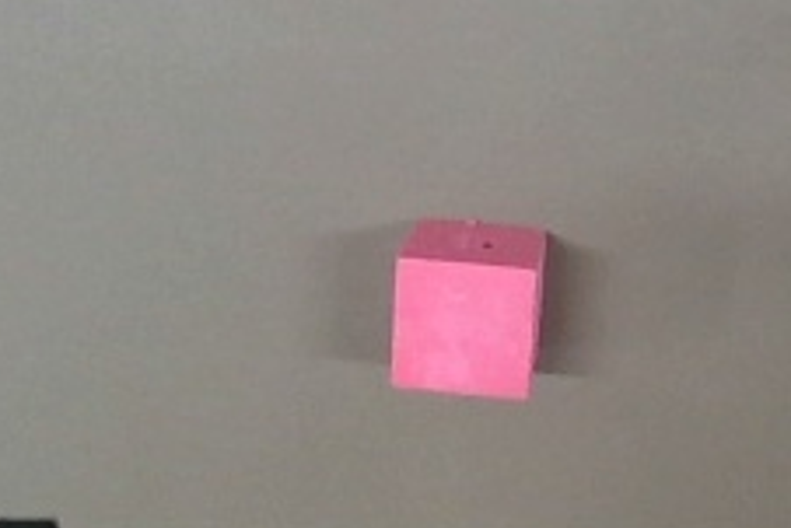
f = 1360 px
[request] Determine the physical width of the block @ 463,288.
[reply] 2 inches
